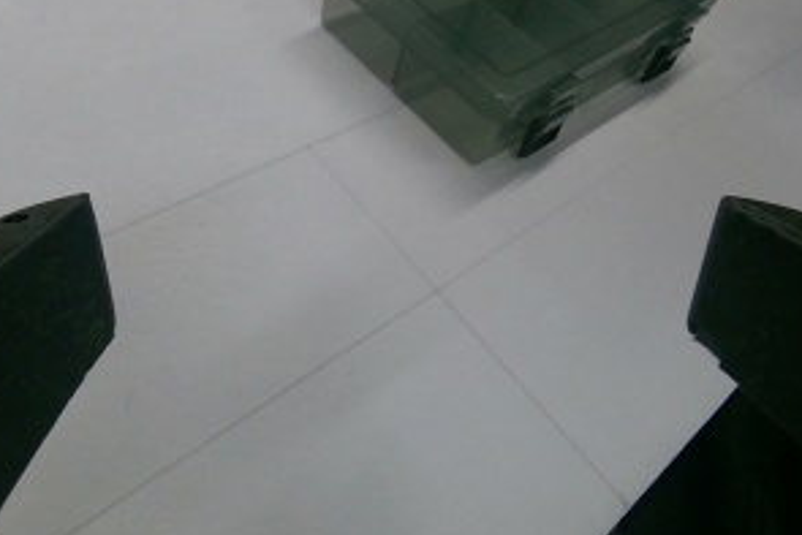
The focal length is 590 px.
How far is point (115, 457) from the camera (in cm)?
18.9
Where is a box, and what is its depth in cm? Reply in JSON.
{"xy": [498, 28], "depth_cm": 28.3}
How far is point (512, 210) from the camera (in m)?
0.28
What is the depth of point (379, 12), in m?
0.28
